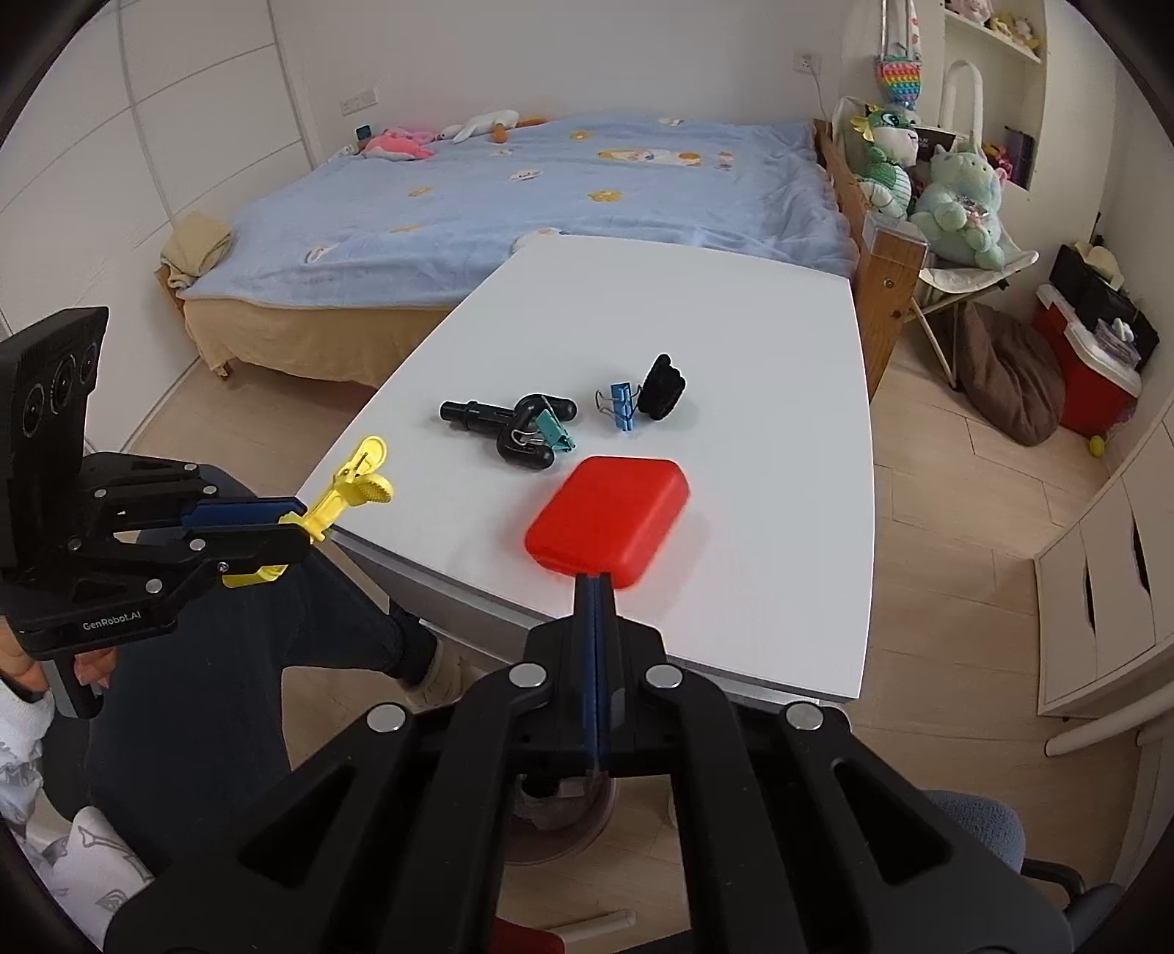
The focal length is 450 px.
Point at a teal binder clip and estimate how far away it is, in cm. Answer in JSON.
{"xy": [555, 434], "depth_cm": 25.3}
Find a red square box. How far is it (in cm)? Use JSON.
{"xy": [608, 505], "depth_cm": 20.6}
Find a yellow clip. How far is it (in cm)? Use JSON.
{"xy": [352, 492], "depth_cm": 16.9}
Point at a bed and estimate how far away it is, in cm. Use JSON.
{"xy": [513, 197], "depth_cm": 79.5}
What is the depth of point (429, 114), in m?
1.364
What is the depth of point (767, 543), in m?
0.213
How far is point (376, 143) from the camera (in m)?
1.320
